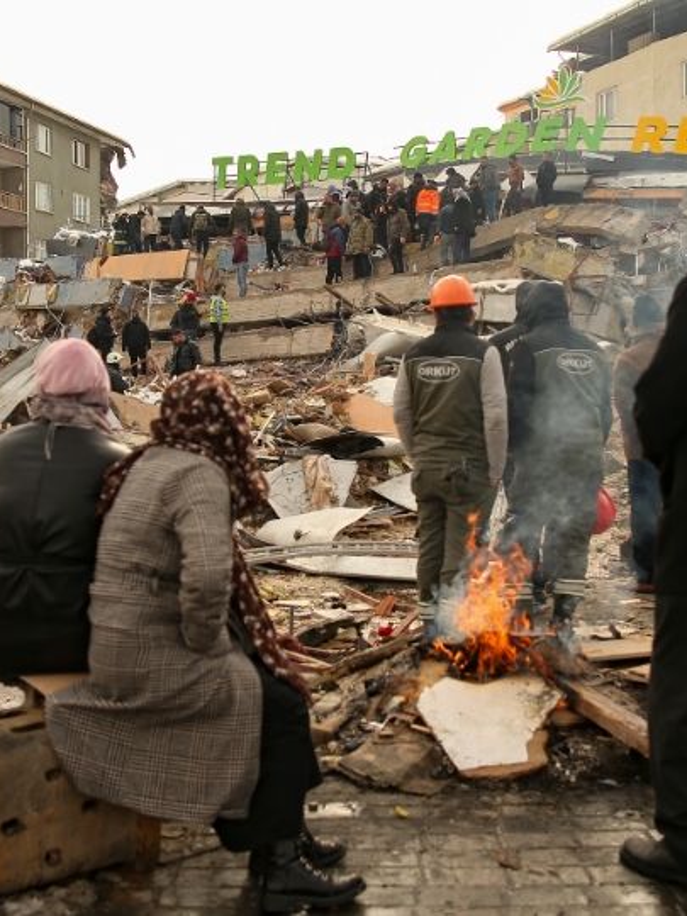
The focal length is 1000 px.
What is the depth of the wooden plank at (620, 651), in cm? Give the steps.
Edge pixels: (582, 654), (652, 646)
True size ≈ 36.1 cm
Apparent size = √((652 - 582)² + (654 - 646)²) = 70 px
Depth = focal length × true size / apparent size = 1000 × 36.1 / 70 = 515.7 cm
